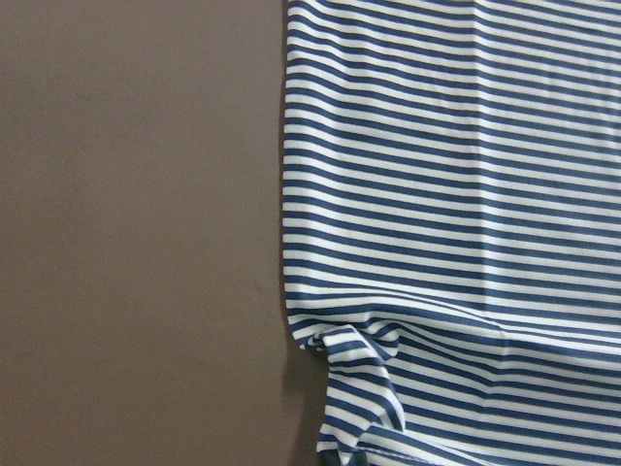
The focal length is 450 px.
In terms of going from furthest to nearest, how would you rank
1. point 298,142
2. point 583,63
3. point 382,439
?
point 583,63 → point 298,142 → point 382,439

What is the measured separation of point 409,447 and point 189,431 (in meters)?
0.08

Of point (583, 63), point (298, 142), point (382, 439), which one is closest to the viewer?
point (382, 439)

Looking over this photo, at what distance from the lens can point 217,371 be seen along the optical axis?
0.561 feet

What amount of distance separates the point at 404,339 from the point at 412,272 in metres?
0.03

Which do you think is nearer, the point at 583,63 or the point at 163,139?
the point at 163,139

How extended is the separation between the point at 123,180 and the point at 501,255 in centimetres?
15.6

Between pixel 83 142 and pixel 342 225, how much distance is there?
106mm

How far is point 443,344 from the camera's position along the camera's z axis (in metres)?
0.18

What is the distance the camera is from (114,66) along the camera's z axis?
17.9 cm

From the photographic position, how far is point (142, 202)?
17.5 cm

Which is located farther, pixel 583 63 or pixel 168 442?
pixel 583 63

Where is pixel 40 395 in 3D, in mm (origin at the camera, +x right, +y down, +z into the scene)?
(-98, 58, 162)

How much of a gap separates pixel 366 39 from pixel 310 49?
0.99 inches

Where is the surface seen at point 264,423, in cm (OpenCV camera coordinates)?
(-1.8, 7.1, 17.1)

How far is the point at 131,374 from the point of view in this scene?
167 millimetres

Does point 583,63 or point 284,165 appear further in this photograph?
point 583,63

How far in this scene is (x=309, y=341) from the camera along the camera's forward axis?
17.5cm

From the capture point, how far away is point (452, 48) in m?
0.20

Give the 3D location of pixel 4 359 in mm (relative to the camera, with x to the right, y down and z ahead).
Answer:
(-111, 45, 162)

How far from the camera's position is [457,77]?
0.20 metres

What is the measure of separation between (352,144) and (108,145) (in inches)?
3.83

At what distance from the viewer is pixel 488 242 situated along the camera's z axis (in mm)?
190
